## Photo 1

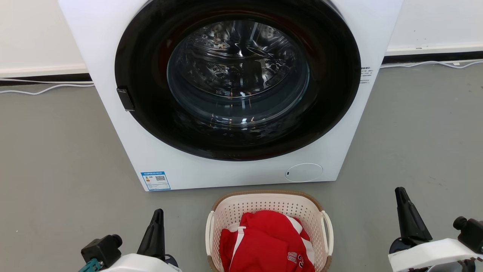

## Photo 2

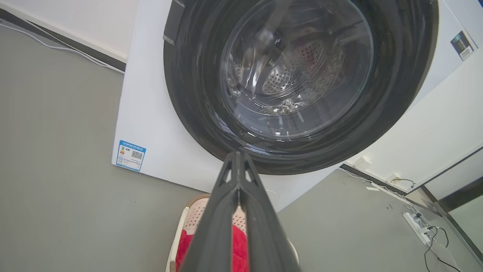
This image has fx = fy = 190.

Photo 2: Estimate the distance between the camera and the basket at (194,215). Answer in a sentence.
It's 432 millimeters away.
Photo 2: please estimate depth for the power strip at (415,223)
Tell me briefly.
Estimated at 1122 millimeters.
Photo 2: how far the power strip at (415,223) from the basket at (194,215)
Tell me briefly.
Somewhere around 1474 millimeters.
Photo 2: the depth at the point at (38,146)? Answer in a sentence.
It's about 475 millimeters away.
